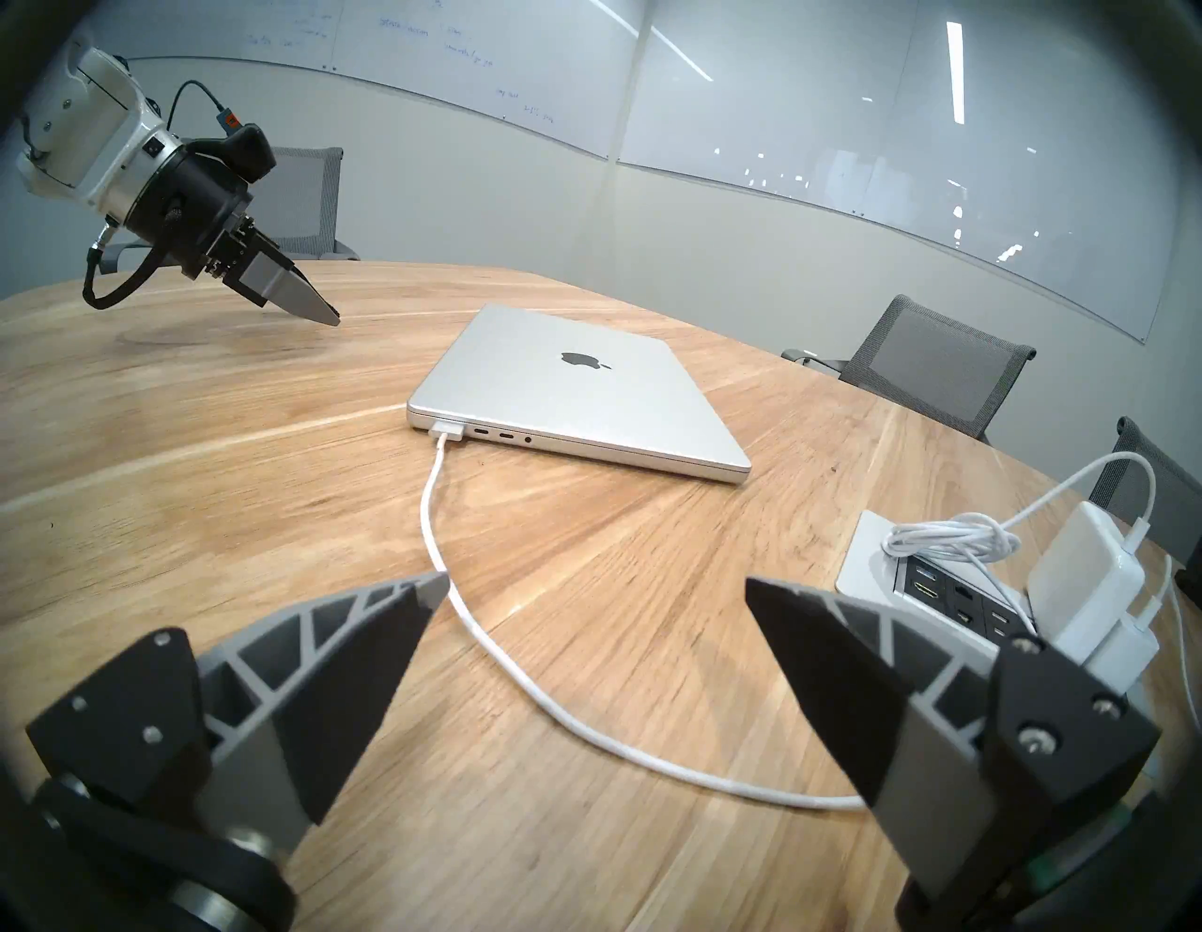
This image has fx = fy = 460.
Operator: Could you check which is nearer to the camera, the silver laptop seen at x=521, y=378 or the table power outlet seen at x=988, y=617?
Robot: table power outlet
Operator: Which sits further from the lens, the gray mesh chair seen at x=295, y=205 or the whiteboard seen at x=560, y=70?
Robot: whiteboard
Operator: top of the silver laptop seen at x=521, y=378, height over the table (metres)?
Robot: 0.020
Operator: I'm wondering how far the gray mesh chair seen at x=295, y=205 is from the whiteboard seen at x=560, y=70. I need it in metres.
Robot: 1.855
